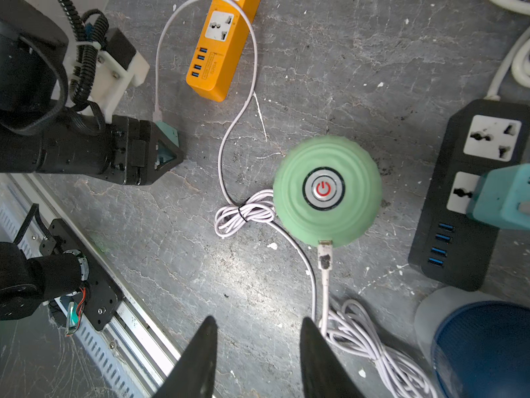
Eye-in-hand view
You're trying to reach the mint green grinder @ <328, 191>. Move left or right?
Right.
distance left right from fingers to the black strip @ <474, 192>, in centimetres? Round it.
Right: 19 cm.
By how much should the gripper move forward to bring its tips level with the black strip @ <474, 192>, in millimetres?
Roughly 116 mm.
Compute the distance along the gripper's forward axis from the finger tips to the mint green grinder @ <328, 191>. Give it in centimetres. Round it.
Roughly 8 cm.
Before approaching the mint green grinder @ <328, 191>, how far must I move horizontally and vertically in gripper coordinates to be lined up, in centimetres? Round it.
Right: 5 cm and up: 2 cm.
